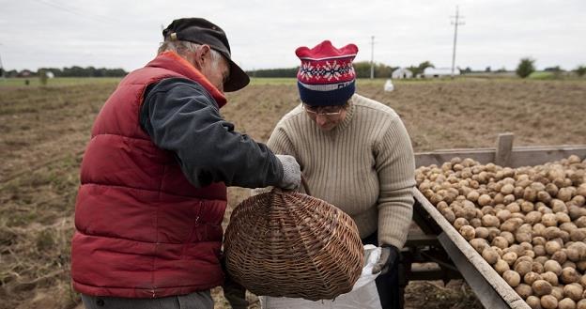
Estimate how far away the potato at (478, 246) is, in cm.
229.9
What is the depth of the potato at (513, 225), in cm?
254.7
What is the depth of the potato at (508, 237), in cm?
246.1
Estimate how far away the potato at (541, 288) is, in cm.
202.3
